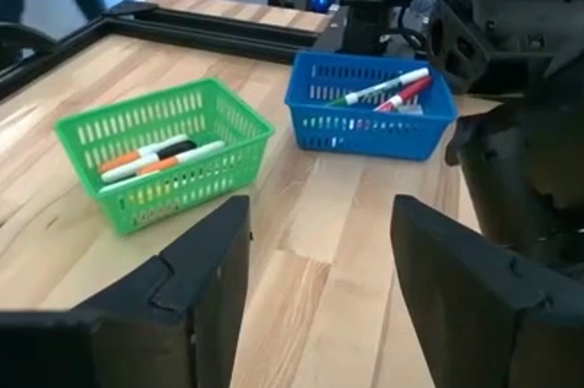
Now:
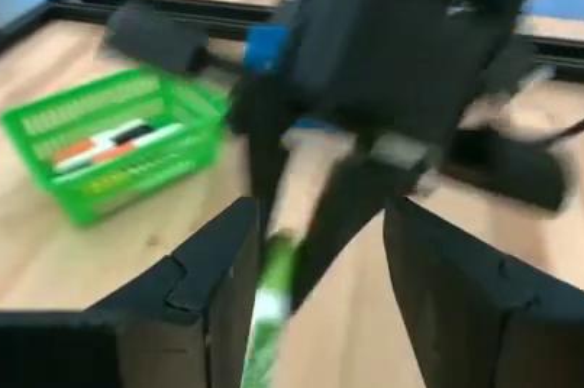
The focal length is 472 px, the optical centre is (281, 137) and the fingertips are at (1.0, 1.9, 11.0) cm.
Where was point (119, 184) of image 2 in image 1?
[162, 196]
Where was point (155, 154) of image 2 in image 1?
[198, 169]
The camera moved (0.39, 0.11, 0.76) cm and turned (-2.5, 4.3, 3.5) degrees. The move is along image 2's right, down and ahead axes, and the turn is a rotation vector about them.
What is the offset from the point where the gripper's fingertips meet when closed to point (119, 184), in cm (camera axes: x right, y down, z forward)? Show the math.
Same point in image 1: (162, 196)
Lens distortion: small
Without the rotation = (162, 196) rotated by (2.5, -4.3, -3.5) degrees = (128, 185)
Disparity in x = 128 - 119 = 9 px, too small to triangulate
Estimated depth ≈ 34.3 cm
Right of the camera = (x - centre x) * depth / focal length = (119 - 281) * 34.3 / 472 = -11.8 cm
Down from the camera = (y - centre y) * depth / focal length = (184 - 137) * 34.3 / 472 = 3.4 cm
From the fingertips = (right, down, depth) - fingertips = (-11.8, 3.4, 34.3) - (1.0, 1.9, 11.0) = (-12.8, 1.5, 23.3) cm
Between the fingers? no
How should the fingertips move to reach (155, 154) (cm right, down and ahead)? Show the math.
Same point in image 1: (198, 169)
Lens distortion: small
Without the rotation = (198, 169) rotated by (2.5, -4.3, -3.5) degrees = (163, 155)
Disparity in x = 163 - 155 = 8 px, too small to triangulate
Estimated depth ≈ 34.9 cm
Right of the camera = (x - centre x) * depth / focal length = (155 - 281) * 34.9 / 472 = -9.3 cm
Down from the camera = (y - centre y) * depth / focal length = (154 - 137) * 34.9 / 472 = 1.3 cm
From the fingertips = (right, down, depth) - fingertips = (-9.3, 1.3, 34.9) - (1.0, 1.9, 11.0) = (-10.3, -0.6, 23.9) cm
Between the fingers? no
